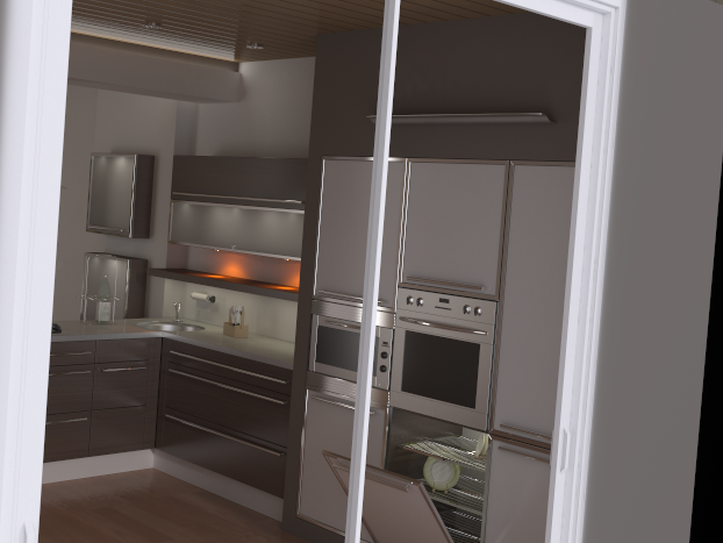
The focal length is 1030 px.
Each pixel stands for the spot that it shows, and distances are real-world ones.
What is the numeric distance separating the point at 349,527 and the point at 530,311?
1.83 m

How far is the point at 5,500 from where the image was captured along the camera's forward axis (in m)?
2.14

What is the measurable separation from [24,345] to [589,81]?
2315mm

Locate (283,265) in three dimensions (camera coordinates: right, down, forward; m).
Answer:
(-0.50, -0.04, 6.56)

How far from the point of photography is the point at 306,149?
6419mm

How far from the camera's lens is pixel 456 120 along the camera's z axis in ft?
15.7

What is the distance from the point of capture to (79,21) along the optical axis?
218 inches

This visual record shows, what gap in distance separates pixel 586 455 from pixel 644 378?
0.44 meters

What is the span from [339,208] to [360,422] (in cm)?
253

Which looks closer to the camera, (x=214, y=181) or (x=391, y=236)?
(x=391, y=236)

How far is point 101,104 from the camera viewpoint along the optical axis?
25.5 feet

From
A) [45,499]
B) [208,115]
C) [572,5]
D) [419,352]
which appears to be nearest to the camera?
[572,5]

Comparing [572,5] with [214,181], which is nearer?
[572,5]

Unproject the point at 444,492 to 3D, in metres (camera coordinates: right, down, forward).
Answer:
(0.40, 1.08, 5.13)

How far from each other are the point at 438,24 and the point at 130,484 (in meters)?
3.32

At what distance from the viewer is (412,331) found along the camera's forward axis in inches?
198

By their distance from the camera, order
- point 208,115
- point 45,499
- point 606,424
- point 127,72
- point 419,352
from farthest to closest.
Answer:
point 208,115, point 127,72, point 45,499, point 419,352, point 606,424

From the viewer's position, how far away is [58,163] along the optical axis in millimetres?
2173

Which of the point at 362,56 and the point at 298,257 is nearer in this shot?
the point at 362,56

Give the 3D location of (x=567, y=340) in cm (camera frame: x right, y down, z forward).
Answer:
(73, 24, 374)

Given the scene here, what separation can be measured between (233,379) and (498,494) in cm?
194

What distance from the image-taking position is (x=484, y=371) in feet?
15.6

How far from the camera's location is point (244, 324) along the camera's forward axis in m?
6.82
